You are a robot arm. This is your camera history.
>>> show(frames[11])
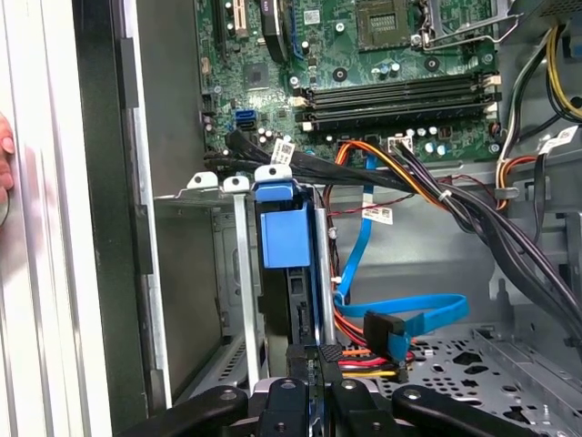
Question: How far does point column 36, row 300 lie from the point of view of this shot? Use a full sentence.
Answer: Point column 36, row 300 has a depth from the camera of 35.9cm.

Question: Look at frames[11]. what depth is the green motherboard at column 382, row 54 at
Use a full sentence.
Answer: Measured from the camera, the green motherboard at column 382, row 54 is 29.8cm away.

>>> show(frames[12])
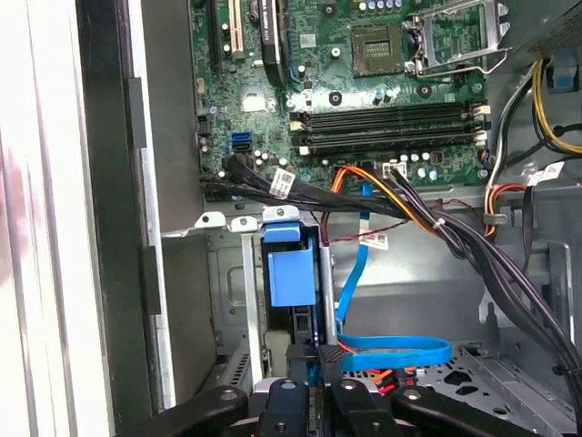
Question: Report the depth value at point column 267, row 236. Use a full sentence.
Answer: The distance from the camera to point column 267, row 236 is 16.8cm.

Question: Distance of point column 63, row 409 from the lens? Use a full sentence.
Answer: From where the picture was taken, point column 63, row 409 is about 34.8cm away.

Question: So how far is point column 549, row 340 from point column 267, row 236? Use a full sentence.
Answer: Going straight from point column 549, row 340 to point column 267, row 236 covers 16.5cm.

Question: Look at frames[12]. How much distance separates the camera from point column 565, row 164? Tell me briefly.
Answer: Point column 565, row 164 lies at roughly 22.4cm from the camera.

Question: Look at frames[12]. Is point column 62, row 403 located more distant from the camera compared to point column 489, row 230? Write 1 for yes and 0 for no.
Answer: 1

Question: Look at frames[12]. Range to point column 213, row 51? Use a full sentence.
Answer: The picture puts point column 213, row 51 at a depth of 30.2cm.

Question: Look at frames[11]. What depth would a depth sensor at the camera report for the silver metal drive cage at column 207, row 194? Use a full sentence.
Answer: The silver metal drive cage at column 207, row 194 has a depth from the camera of 18.6cm.

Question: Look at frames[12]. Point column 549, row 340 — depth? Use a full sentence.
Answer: The distance between the lens and point column 549, row 340 is 19.5cm.

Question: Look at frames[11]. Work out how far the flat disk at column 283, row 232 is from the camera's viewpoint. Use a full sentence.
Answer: The flat disk at column 283, row 232 has a depth from the camera of 16.9cm.

